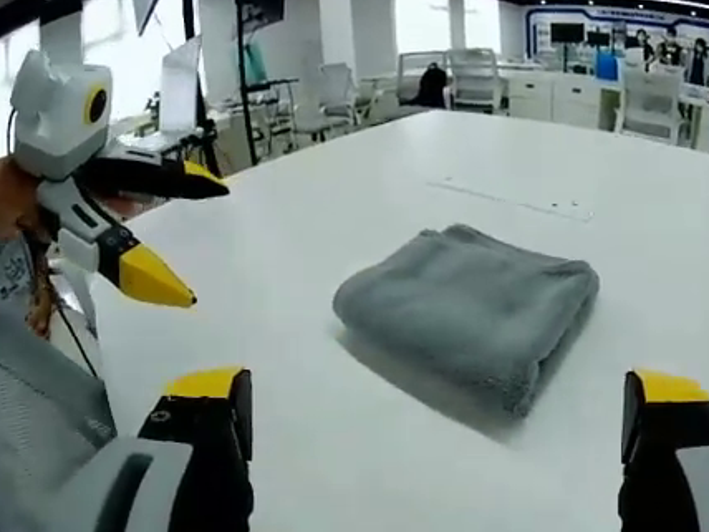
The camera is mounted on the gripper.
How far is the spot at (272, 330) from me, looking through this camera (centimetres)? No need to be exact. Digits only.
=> 34
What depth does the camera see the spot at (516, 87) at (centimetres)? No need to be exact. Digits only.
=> 234
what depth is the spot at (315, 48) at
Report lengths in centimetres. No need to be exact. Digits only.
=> 445
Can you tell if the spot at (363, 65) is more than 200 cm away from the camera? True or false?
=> True
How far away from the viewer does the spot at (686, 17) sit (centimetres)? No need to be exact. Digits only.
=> 276
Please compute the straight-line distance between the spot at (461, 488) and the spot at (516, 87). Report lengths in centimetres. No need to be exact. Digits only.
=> 294
